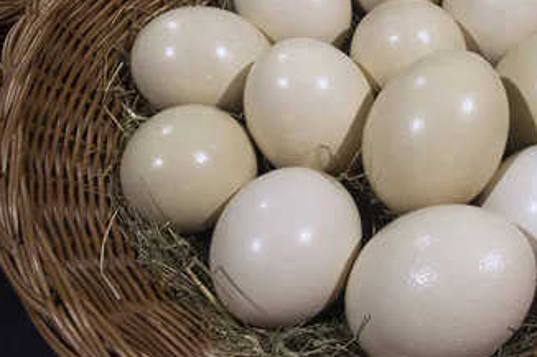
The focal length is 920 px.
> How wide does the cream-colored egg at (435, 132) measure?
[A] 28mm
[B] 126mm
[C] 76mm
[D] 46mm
B
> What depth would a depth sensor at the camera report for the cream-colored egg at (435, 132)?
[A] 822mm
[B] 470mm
A
